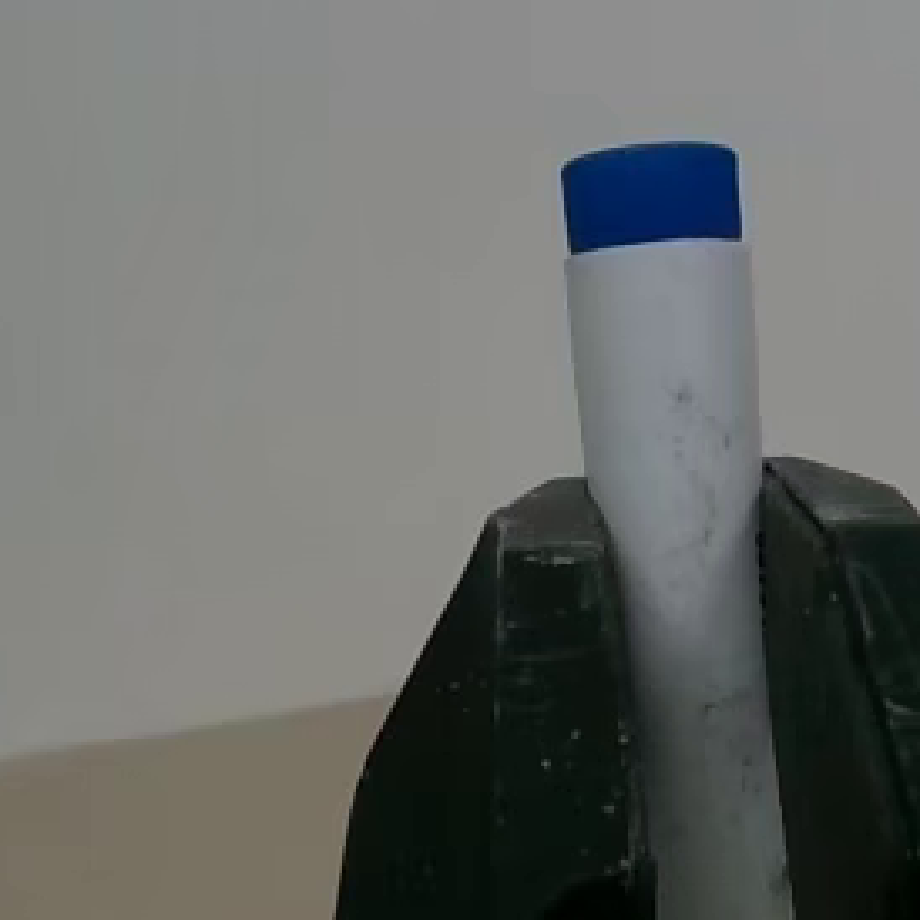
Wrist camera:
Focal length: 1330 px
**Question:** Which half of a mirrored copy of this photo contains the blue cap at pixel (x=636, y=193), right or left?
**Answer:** left

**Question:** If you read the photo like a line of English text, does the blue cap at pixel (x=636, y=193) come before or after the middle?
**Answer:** after

